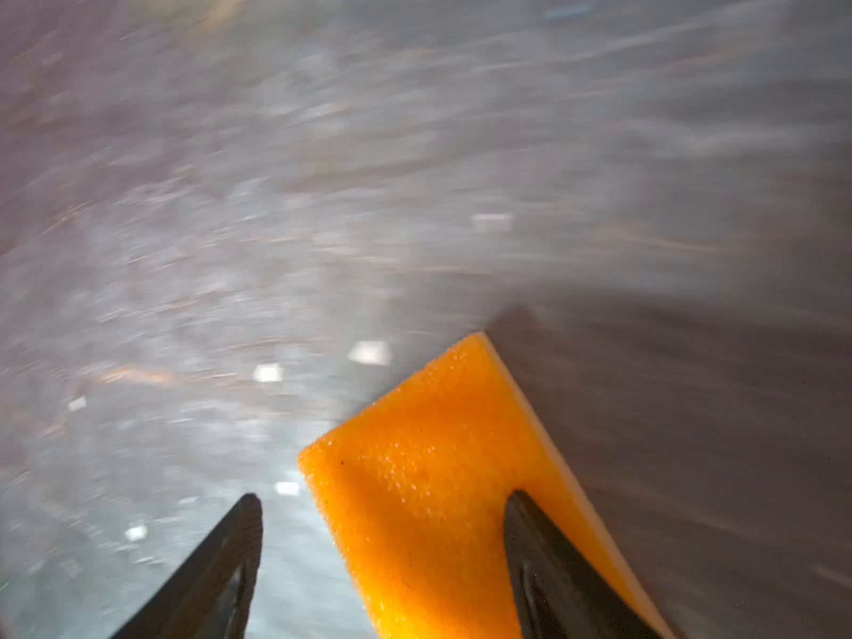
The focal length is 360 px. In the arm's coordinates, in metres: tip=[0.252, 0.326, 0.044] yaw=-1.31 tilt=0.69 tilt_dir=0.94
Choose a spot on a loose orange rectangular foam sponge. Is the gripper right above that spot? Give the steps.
Loose orange rectangular foam sponge: at (425, 469)
Where the gripper would land: (385, 503)
Error right in the picture ≈ 0.011 m
Error up in the picture ≈ 0.010 m
Picture right, in the arm's axes = (cos(yaw), sin(yaw)) = (cos(-1.31), sin(-1.31)) = (0.258, -0.966)
Picture up, in the arm's axes = (-sin(yaw), cos(yaw)) = (0.966, 0.258)
Move = error right × picture right + error up × picture up = 0.011 × (0.258, -0.966) + 0.010 × (0.966, 0.258) = (0.012, -0.008) m
Goal = tip + move = (0.252, 0.326) + (0.012, -0.008) = (0.264, 0.318) m
Length of the move = √(0.012² + (-0.008)²) = 0.014 m
Lined up (within 0.02 m)? 0.014 < 0.02, so yes
